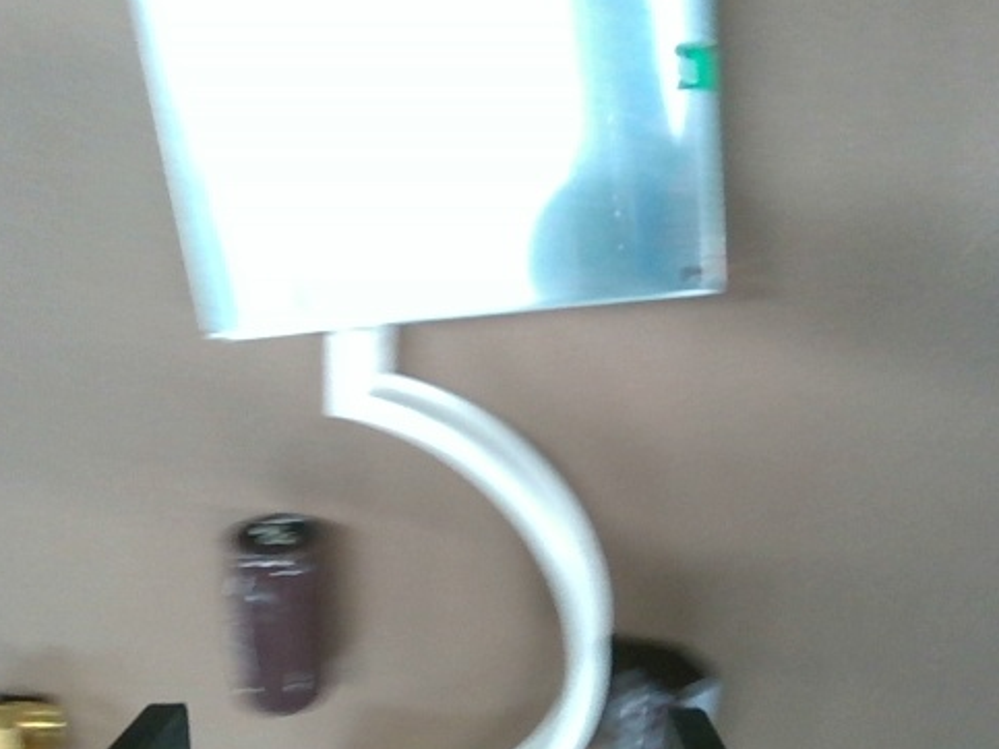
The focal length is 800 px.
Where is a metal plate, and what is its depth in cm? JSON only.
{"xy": [429, 129], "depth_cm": 18.2}
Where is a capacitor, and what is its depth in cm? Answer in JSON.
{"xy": [278, 613], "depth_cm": 25.5}
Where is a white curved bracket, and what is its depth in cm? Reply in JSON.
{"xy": [578, 582], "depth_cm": 22.9}
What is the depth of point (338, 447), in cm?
25.9
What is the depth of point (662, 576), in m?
0.25
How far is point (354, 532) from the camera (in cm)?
26.8
